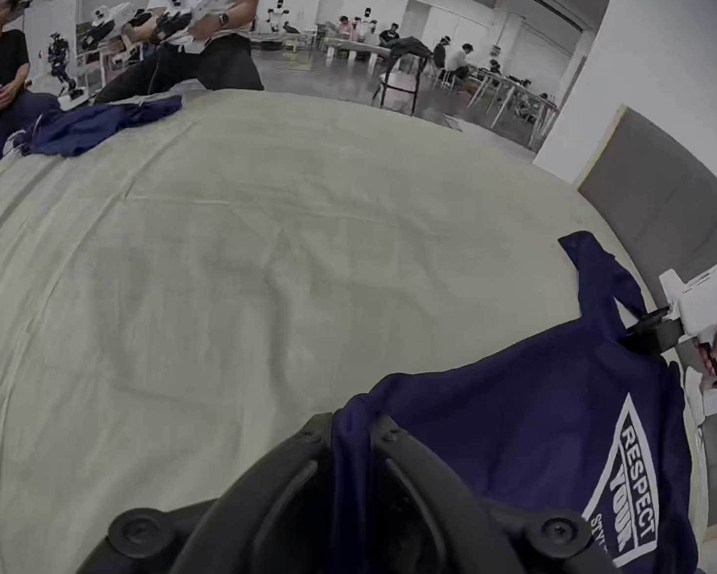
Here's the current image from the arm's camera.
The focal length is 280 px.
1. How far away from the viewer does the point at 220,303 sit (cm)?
Depth: 20.1 cm.
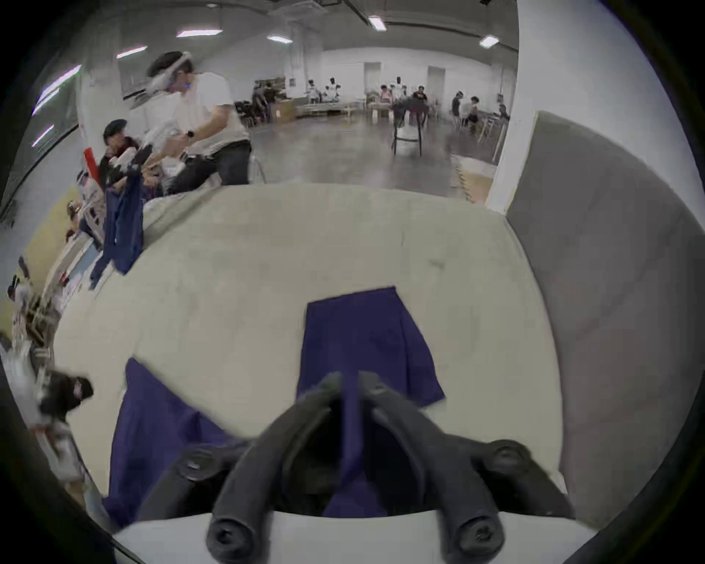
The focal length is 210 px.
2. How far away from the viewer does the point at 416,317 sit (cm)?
Depth: 33.3 cm.
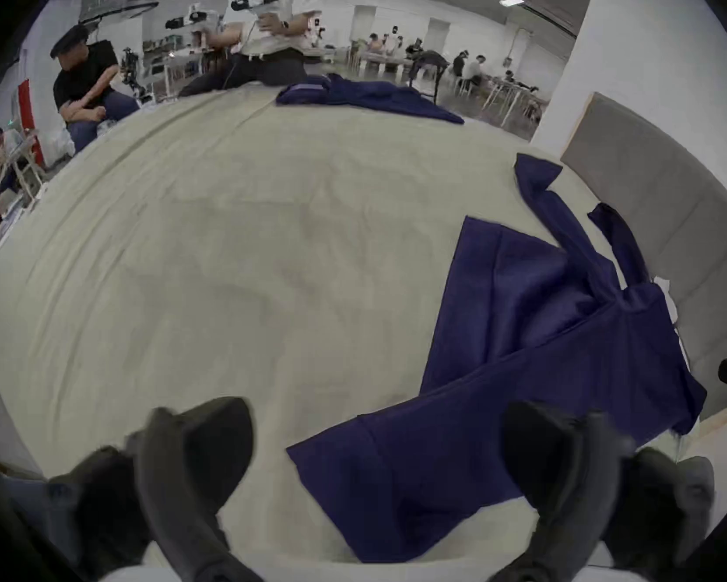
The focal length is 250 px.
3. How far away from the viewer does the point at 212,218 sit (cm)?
Depth: 24.1 cm.
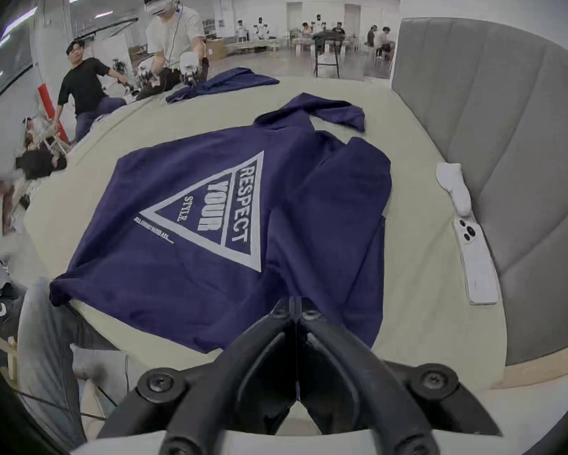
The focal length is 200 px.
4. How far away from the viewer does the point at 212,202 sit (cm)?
Depth: 31.2 cm.
